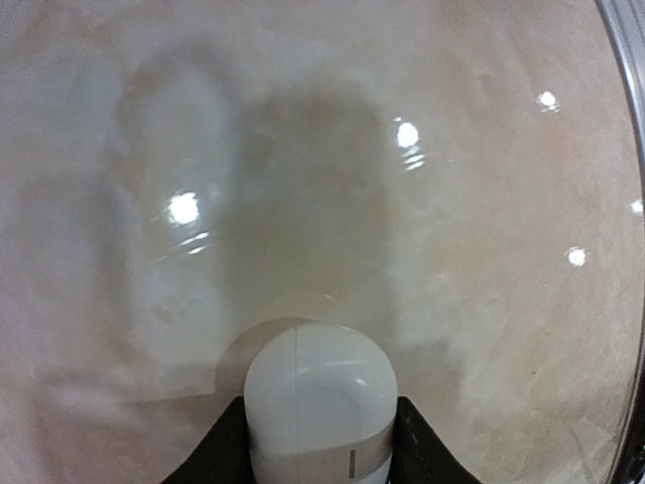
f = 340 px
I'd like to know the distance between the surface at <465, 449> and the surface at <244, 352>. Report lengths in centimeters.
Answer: about 10.6 centimetres
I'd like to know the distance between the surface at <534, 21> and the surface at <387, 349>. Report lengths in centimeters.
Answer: about 13.6 centimetres
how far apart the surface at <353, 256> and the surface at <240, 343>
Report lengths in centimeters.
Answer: about 4.0 centimetres
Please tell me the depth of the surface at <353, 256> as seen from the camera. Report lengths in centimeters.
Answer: about 9.5 centimetres
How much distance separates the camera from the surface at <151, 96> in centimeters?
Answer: about 7.7 centimetres
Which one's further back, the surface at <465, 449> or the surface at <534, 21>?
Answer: the surface at <465, 449>
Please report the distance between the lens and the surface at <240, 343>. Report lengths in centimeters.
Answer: about 9.2 centimetres
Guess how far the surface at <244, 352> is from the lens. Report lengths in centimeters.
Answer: about 9.2 centimetres
